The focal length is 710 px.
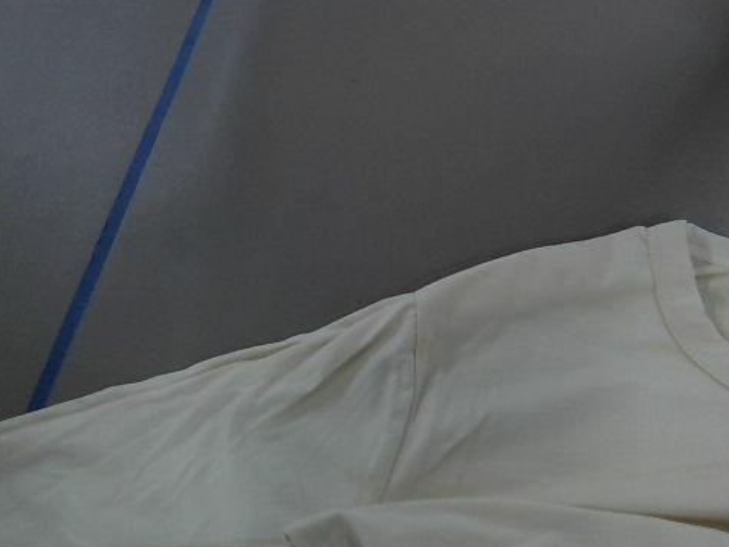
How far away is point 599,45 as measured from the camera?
15.92 inches

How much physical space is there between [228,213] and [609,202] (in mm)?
209

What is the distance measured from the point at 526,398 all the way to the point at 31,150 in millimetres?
341

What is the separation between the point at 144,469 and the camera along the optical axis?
1.165ft

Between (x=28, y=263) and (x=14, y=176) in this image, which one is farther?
(x=14, y=176)

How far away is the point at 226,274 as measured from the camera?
39.1cm

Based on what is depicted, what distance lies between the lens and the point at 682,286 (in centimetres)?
33.9

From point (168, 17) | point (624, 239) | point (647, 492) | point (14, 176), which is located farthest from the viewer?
point (168, 17)

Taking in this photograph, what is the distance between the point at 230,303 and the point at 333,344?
6.5 centimetres

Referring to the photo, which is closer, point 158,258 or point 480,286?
point 480,286

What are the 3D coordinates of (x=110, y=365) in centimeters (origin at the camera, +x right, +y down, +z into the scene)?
(-13.7, 5.0, 38.2)

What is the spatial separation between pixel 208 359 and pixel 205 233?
75mm

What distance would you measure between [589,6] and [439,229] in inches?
6.69

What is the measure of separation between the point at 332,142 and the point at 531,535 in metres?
0.23

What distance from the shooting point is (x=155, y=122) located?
441mm

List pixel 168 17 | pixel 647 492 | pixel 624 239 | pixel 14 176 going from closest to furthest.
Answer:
pixel 647 492, pixel 624 239, pixel 14 176, pixel 168 17

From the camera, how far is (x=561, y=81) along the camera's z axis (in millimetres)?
400

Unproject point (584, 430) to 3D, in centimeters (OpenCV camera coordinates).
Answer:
(10.0, 7.1, 32.5)

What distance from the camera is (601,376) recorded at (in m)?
0.33

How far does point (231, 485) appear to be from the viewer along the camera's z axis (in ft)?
1.13

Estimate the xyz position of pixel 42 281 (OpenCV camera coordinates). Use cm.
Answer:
(-18.7, 0.5, 41.0)

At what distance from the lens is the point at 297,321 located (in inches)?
14.69

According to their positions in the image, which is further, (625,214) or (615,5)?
(615,5)
